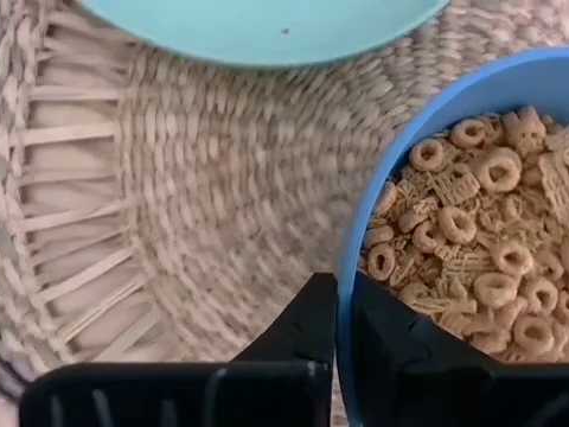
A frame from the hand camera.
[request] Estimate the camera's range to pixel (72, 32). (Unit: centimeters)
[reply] 15.8 cm or so.
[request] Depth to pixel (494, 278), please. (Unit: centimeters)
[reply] Close to 11.2 cm.
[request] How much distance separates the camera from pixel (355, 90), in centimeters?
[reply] About 16.9 cm from the camera.
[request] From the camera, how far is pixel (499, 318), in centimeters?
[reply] It's about 11.1 cm away.
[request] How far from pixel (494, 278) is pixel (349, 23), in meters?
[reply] 0.111 m or so.
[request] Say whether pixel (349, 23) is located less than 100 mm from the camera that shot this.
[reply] No
